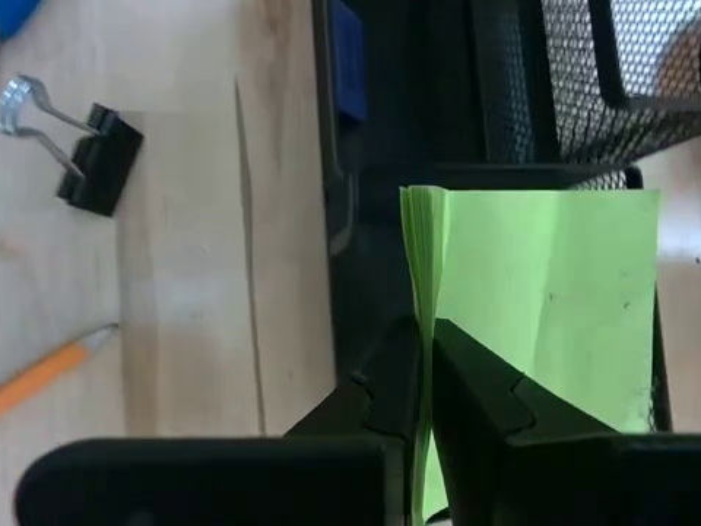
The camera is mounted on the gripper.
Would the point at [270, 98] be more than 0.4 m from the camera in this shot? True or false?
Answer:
false
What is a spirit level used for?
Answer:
A spirit level is used to check whether a surface is perfectly horizontal or vertical.
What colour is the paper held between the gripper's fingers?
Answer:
The paper is light green.
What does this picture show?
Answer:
A gripper is closed around the edge of a pad or stack of paper over a dark mesh organizer, with a binder clip and a pencil lying on the wooden surface beside it.
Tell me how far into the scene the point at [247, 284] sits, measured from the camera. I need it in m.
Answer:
0.179 m
